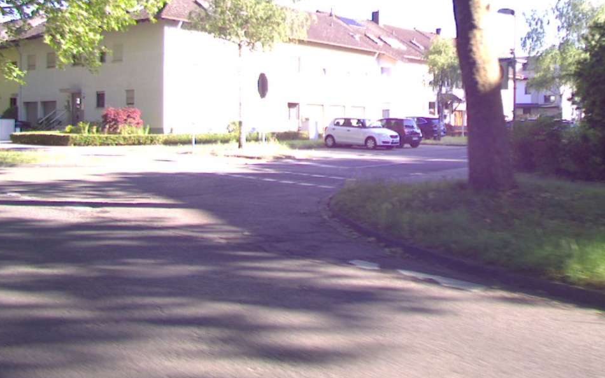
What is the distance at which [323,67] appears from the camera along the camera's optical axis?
4539 centimetres

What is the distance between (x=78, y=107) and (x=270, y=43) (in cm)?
2283

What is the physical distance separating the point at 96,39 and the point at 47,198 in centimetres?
1242

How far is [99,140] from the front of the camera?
105ft

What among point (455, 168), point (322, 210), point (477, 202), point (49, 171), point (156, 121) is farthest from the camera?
point (156, 121)

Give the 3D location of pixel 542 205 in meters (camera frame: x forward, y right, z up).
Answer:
(8.23, 3.18, -0.21)

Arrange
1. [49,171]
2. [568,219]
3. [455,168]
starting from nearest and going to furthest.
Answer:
[568,219] < [49,171] < [455,168]

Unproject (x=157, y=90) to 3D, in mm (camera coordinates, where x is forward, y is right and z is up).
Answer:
(36069, -8043, 5386)

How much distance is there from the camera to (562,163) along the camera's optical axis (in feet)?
45.8

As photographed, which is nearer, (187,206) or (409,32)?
(187,206)

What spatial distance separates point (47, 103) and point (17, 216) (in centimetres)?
3688

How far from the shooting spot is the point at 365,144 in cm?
2917

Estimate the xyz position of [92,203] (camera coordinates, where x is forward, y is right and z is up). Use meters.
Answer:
(11.80, -3.71, -0.21)

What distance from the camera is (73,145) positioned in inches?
1267

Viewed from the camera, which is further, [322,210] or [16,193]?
[16,193]

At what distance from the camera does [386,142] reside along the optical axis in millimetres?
28554

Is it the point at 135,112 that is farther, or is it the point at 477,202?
the point at 135,112

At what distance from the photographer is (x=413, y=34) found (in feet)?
211

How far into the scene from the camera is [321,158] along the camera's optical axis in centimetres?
2455

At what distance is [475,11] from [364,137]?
20521 millimetres

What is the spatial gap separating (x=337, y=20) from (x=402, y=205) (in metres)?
46.7

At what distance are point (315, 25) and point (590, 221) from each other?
786 inches

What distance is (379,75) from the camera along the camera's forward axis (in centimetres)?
5037
